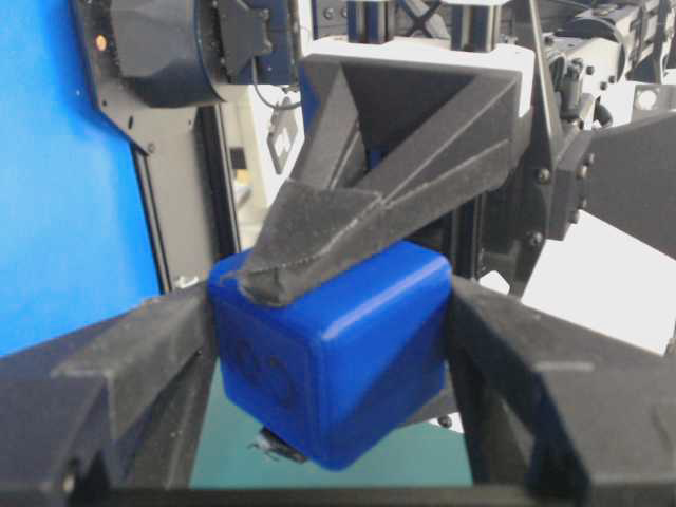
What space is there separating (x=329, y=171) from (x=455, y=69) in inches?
1.71

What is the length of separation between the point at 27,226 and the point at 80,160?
2.88 inches

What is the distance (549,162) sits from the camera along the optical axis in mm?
216

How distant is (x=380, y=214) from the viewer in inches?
5.69

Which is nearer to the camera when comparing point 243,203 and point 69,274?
point 69,274

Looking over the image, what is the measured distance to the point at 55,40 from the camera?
48.7cm

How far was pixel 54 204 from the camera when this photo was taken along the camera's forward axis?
1.645 feet

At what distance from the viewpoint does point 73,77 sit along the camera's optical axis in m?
0.508

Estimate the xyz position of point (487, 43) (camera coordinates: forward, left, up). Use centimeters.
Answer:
(18.3, -4.1, 5.8)

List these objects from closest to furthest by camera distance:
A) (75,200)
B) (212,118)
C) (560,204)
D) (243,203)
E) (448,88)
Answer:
(448,88), (560,204), (75,200), (212,118), (243,203)

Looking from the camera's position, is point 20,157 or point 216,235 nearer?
point 20,157

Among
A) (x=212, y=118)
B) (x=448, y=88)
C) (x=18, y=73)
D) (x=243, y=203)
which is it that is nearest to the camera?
(x=448, y=88)

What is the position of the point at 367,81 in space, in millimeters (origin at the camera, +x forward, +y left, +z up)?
(189, -9, 50)

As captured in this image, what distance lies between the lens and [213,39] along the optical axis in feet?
1.757

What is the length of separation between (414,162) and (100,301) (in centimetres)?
46.4

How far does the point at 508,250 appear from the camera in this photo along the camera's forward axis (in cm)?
23.3

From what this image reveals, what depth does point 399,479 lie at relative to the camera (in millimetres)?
622

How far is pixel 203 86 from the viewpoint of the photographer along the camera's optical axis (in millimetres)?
542

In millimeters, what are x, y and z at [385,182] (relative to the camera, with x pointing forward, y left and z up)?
(148, -11, 17)

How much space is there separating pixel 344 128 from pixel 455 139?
0.034 meters

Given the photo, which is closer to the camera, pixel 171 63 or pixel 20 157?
pixel 20 157

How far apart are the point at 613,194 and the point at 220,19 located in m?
0.385

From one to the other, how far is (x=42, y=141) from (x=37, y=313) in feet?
0.403
